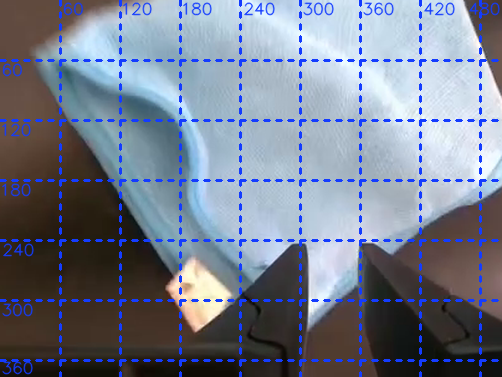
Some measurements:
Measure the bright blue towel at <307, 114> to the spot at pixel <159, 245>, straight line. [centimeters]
8.4
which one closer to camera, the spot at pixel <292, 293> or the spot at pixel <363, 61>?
spot at pixel <292, 293>
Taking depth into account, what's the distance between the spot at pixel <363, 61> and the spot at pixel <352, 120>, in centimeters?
3.2
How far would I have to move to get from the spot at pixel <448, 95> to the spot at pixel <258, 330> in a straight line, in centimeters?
19.9
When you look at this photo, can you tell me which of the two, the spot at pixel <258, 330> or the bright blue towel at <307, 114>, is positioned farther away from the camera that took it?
bright blue towel at <307, 114>
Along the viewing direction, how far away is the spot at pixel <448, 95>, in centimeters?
21.2
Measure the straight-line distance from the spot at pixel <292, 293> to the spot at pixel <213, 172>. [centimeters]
9.9
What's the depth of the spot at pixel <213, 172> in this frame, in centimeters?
16.7
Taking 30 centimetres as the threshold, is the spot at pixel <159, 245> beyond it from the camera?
No.
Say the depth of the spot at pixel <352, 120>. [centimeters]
18.5
